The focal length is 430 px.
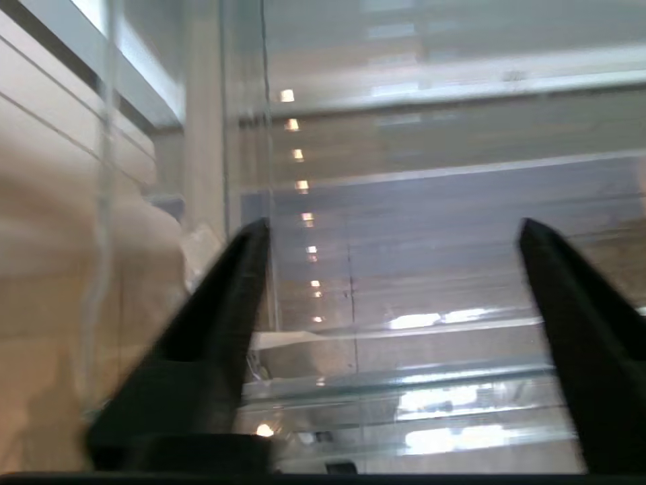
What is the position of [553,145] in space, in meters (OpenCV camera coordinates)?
(0.206, -0.087, 0.369)

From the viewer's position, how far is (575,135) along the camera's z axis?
1.204 ft

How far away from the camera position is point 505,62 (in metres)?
0.355

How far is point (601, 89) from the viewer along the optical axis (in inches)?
14.37

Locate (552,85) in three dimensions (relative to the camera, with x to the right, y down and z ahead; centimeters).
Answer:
(20.4, -13.9, 36.7)

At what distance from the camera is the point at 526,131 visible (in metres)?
0.374

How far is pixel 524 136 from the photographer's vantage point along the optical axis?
0.374m

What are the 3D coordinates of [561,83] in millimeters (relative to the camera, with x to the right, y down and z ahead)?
(211, -141, 365)

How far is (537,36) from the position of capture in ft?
1.136

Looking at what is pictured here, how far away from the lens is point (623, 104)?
1.188ft

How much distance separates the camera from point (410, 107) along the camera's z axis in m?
0.395

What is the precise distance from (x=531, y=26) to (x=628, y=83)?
104mm

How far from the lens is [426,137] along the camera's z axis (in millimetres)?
389
